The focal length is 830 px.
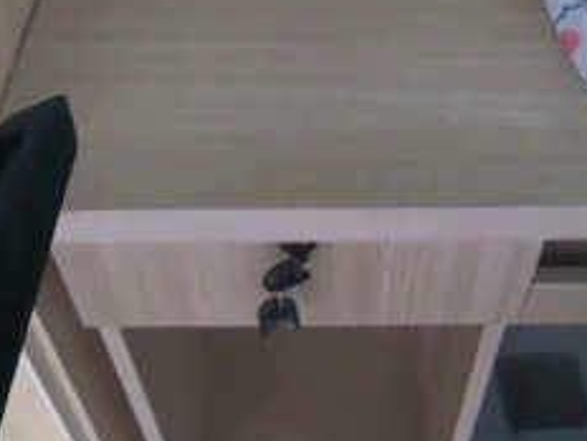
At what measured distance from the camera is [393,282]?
0.515 m

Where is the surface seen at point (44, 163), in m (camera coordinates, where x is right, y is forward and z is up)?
(-0.035, 0.119, 0.008)

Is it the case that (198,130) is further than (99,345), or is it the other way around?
(99,345)

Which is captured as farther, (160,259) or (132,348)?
(132,348)

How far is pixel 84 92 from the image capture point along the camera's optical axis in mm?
492

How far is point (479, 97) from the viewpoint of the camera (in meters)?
0.485

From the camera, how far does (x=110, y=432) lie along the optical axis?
0.724 metres

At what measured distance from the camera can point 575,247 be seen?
52.0 cm

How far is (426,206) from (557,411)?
0.736 m

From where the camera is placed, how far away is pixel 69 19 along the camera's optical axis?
0.529 m

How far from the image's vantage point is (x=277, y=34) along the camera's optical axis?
0.519 m

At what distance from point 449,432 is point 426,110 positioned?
0.387 meters

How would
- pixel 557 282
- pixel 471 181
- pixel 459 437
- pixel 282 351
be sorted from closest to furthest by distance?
pixel 471 181, pixel 557 282, pixel 459 437, pixel 282 351

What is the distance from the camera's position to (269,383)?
0.977m

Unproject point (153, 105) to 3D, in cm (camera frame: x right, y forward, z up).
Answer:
(-8.1, 48.5, 6.6)

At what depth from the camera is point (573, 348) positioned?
1121 millimetres

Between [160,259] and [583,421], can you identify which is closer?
[160,259]

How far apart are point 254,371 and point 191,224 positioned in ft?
1.856

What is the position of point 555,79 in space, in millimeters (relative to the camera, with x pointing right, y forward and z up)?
(160, 492, 83)

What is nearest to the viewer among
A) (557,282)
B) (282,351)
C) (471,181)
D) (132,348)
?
(471,181)

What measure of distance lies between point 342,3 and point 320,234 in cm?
17.1

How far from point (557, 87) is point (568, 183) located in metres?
0.073

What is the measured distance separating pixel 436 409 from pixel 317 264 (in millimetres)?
421
